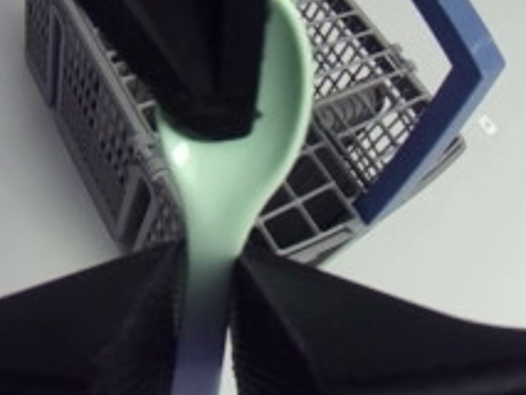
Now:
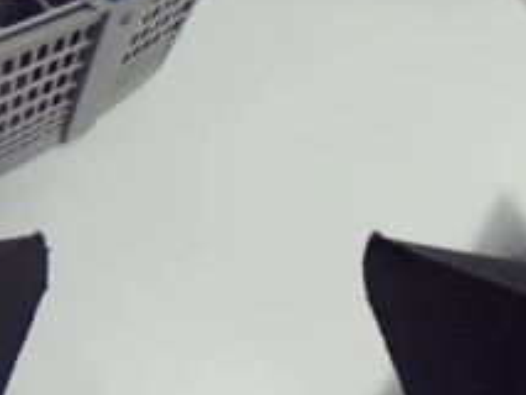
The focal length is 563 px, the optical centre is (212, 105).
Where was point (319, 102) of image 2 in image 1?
[489, 263]
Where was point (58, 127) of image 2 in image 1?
hidden
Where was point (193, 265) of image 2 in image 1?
out of view
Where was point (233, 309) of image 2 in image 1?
out of view
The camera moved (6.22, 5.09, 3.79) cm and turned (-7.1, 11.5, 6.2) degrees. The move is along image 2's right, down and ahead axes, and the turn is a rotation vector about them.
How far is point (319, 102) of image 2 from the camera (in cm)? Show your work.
In image 1: (489, 263)
Lens distortion: too large to triangulate
Estimated depth ≈ 36.8 cm
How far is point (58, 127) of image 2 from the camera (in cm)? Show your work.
In image 1: hidden, so can't triangulate
Estimated depth ≈ 25.9 cm
